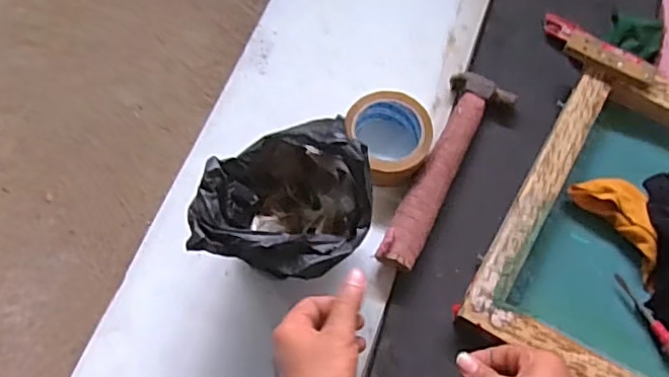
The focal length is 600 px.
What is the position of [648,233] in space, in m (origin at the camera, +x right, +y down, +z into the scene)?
(0.332, 0.048, 0.632)

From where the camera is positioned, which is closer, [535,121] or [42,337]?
[42,337]

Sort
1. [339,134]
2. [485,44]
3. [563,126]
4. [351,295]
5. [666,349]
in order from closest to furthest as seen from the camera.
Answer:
[351,295] → [339,134] → [666,349] → [563,126] → [485,44]

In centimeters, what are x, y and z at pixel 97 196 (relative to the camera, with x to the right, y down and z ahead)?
(-27.3, 0.9, 68.7)

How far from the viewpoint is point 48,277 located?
0.656 m

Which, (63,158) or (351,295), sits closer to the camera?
(351,295)

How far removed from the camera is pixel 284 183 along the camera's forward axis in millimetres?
640

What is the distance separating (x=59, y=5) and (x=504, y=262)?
0.635m

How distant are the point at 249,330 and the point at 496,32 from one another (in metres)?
0.473

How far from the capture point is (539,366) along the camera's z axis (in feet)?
1.631

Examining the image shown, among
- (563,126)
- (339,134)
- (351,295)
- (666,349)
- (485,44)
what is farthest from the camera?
(485,44)

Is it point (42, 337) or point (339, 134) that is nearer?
point (339, 134)

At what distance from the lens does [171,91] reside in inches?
29.13

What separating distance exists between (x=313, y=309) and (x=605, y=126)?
42.4 centimetres

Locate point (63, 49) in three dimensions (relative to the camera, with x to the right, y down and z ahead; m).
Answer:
(-0.340, -0.175, 0.749)

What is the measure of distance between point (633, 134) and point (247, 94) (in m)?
0.456

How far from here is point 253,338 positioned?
2.097 ft

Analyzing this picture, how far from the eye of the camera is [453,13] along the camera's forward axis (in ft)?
2.529

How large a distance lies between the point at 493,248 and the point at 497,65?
245mm

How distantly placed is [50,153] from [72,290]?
0.169 meters

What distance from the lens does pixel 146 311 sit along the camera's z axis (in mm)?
630

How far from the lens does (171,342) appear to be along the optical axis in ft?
2.056

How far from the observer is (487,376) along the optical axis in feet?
1.694
